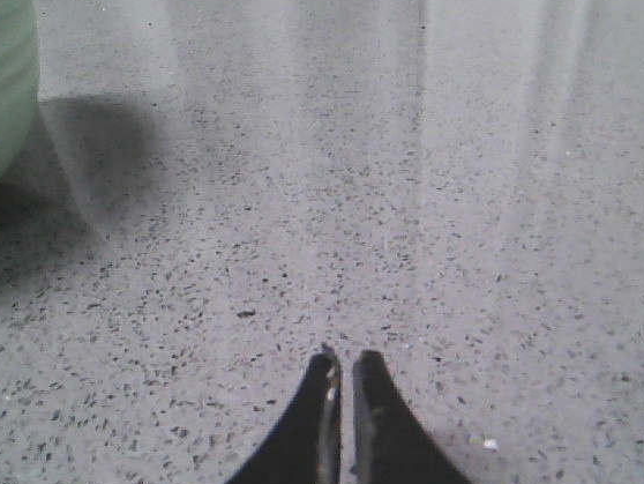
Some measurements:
camera distance: the spot at pixel [81, 96] less than the spot at pixel [104, 419]? Reply YES or NO.
NO
How far off is the spot at pixel [366, 148] from whoever took this picture (centimetres)? Roughly is fine. Don't use digits.
twenty-eight centimetres
What's the length of the vector from the spot at pixel [81, 96] to the spot at pixel [143, 343] (centimetres)? Roughly is fine. Don't use digits.
twenty-three centimetres
distance camera the spot at pixel [494, 196]
In centimetres, please. Roughly is fine. Don't use digits.
twenty-four centimetres
Say which is nearer to the lens: the spot at pixel [609, 211] or the spot at pixel [373, 440].
the spot at pixel [373, 440]
How far off is the spot at pixel [143, 343] from whoever took this picture (centimetres)? Roughly is fine. Don't use digits.
eighteen centimetres
